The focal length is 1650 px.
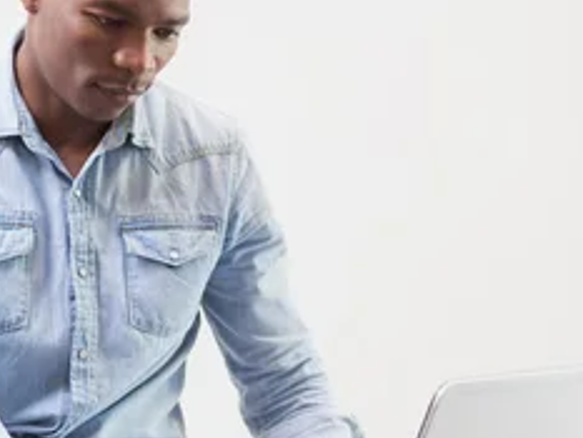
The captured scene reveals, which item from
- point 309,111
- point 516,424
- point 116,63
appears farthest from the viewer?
point 309,111

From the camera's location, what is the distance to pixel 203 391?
2.45 meters

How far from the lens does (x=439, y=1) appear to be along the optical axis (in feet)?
8.51

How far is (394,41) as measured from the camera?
256 cm

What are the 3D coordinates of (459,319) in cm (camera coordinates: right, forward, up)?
(26, 257, -16)

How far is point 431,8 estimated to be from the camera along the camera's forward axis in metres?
2.59

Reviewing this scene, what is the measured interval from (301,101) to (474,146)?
0.97 ft

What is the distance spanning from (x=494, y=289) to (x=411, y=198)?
20 cm

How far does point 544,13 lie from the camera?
2.65 m

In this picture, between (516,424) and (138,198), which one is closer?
(516,424)

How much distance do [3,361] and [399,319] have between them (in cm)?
91

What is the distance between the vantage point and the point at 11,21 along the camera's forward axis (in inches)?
93.5

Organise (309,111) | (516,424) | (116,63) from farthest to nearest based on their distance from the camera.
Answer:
(309,111), (116,63), (516,424)

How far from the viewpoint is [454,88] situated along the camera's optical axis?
8.52 feet

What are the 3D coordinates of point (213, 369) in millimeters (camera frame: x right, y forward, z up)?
(-116, 2460, -224)

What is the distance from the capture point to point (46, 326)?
5.82ft

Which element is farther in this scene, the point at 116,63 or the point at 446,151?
the point at 446,151

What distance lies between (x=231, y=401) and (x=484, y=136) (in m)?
0.58

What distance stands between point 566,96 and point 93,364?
1.14 meters

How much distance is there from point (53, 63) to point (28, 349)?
1.00 ft

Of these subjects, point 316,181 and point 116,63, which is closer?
point 116,63

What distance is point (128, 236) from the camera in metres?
1.81

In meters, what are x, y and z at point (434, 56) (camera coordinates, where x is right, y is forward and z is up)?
(0.22, 2.59, 0.25)
